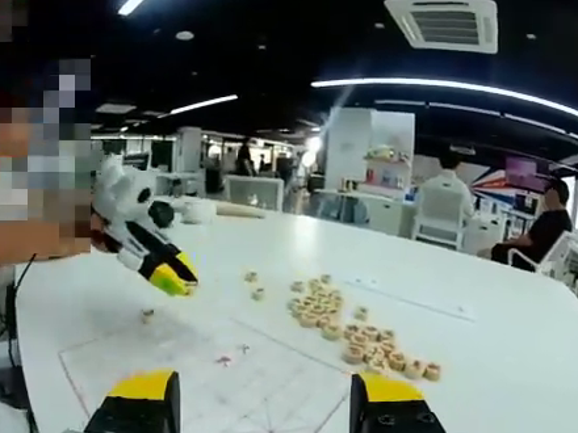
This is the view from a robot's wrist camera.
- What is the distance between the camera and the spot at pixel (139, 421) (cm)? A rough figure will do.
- approximately 6 cm
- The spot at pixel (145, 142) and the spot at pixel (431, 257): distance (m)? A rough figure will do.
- approximately 5.82 m
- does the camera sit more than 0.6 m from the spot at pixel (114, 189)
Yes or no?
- no
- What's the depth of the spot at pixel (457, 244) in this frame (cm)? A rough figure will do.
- approximately 222 cm
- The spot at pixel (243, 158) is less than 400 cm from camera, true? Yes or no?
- no
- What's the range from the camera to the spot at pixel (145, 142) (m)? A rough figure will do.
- approximately 5.14 m
